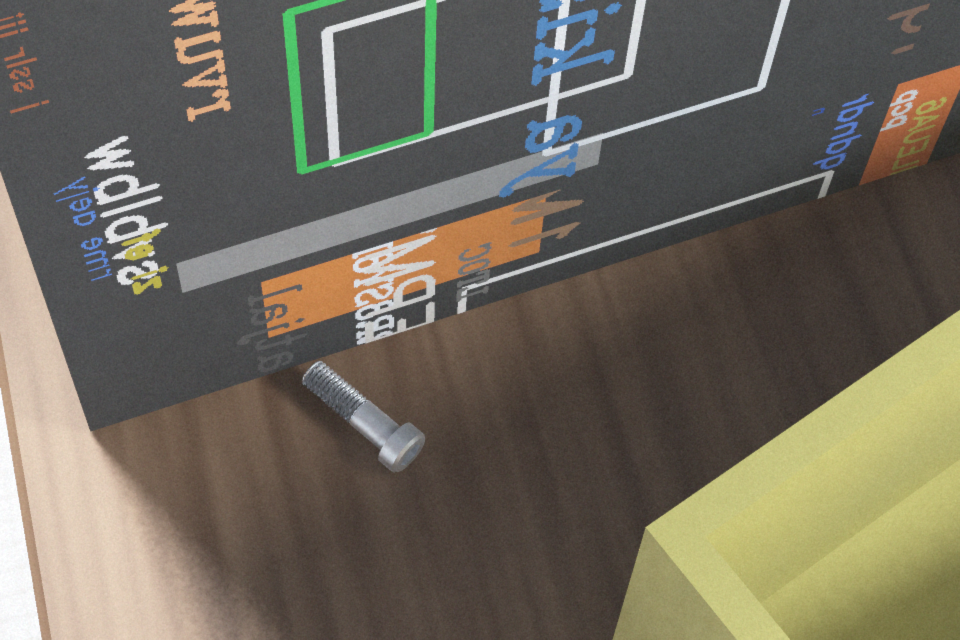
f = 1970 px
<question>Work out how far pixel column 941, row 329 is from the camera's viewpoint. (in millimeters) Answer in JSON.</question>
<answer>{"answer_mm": 308}</answer>
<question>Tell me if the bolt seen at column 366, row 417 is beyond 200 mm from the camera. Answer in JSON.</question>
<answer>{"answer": true}</answer>
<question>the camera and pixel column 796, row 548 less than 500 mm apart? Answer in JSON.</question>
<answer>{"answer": true}</answer>
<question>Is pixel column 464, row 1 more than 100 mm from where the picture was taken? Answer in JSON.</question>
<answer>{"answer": true}</answer>
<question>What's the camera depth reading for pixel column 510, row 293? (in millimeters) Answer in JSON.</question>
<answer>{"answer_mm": 391}</answer>
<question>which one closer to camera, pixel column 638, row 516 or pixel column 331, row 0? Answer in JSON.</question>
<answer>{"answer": "pixel column 331, row 0"}</answer>
